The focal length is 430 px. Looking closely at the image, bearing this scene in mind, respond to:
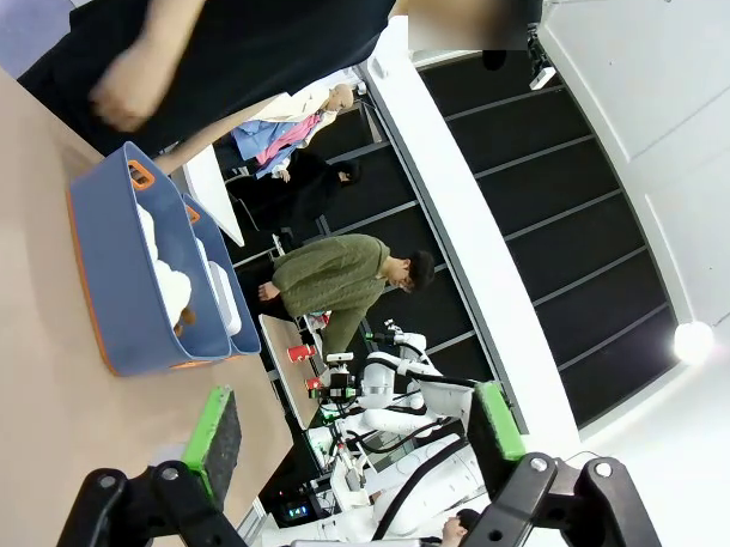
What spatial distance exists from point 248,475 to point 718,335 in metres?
6.41

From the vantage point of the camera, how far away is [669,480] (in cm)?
336.8

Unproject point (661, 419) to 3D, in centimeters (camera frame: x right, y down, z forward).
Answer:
(378.4, 184.9, 440.5)

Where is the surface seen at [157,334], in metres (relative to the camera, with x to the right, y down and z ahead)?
(-0.210, 0.062, 0.402)

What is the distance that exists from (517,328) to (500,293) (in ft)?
1.62

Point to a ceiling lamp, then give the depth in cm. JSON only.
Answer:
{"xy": [695, 339], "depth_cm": 333.2}

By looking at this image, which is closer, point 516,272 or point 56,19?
point 56,19

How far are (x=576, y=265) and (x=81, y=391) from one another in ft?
19.40

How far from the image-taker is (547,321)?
5277mm

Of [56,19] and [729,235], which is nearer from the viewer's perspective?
[56,19]

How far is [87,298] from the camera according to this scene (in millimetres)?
414

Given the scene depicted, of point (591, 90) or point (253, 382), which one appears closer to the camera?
point (253, 382)

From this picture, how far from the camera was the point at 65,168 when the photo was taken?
0.45 meters

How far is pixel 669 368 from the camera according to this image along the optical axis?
523.8 cm

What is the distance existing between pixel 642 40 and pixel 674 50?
1.653 feet

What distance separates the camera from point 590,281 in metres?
5.35

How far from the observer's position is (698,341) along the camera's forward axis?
130.41 inches

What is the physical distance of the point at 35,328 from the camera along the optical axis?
30.4cm
